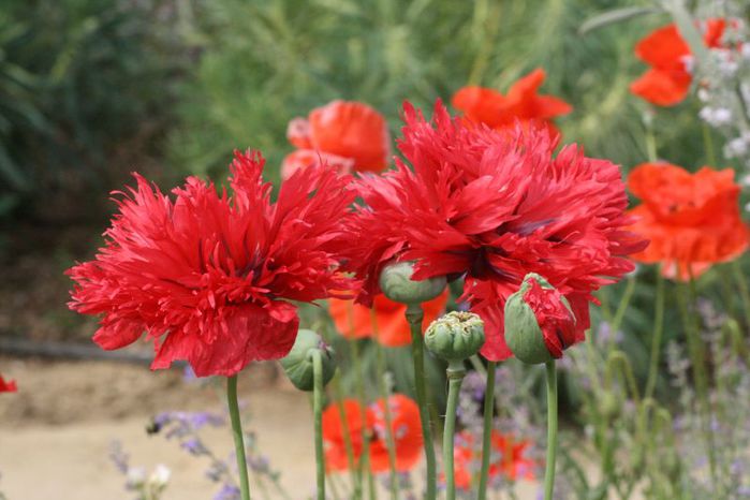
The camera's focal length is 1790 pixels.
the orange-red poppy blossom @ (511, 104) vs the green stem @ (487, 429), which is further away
orange-red poppy blossom

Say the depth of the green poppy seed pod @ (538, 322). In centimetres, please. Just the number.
58.3

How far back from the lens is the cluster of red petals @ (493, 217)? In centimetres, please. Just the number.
62.2

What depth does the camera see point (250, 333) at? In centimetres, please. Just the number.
61.4

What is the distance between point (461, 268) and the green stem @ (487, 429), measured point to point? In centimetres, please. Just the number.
5.7

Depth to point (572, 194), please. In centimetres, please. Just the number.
62.8

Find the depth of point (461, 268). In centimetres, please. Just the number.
63.7

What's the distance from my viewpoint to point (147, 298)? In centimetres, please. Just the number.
61.8

